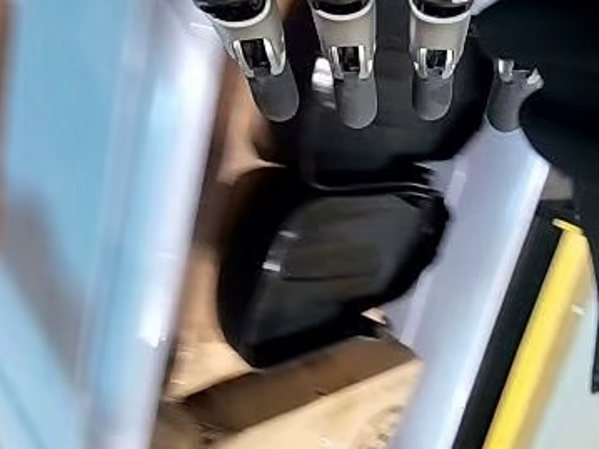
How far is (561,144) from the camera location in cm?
6.0

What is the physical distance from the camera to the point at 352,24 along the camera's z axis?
0.14 m

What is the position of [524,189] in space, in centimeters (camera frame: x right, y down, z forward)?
(21.8, -3.4, 48.0)

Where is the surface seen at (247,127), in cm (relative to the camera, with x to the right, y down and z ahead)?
(-3.0, -5.8, 32.5)

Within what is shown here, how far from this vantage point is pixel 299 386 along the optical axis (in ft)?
1.43

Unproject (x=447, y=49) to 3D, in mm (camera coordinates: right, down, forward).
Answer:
(43, -51, 146)

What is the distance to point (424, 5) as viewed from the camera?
0.13 m

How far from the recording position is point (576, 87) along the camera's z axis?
5.7 cm

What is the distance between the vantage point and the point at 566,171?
0.06m

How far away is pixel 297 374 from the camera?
1.451 feet

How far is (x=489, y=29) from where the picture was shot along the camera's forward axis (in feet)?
0.22

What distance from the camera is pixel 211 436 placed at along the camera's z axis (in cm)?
37.0
